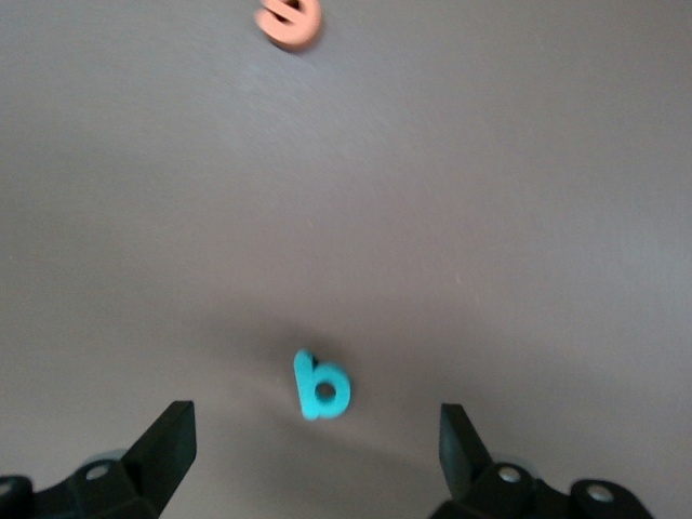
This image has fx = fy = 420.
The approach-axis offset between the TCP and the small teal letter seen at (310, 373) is 0.035 meters.
